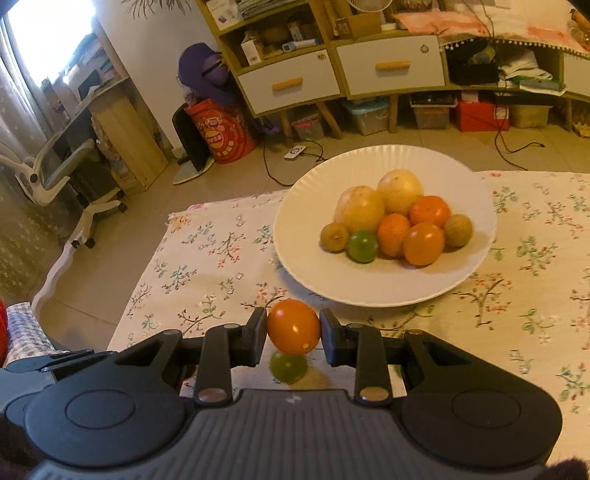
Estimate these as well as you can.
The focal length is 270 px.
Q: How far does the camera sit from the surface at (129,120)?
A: approximately 1346 mm
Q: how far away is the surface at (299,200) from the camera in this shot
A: approximately 291 mm
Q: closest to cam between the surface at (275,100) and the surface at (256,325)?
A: the surface at (256,325)
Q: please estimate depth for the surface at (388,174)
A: approximately 248 mm
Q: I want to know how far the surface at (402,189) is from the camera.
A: approximately 233 mm
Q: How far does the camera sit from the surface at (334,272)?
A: approximately 226 mm
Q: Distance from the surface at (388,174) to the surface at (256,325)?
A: approximately 203 mm
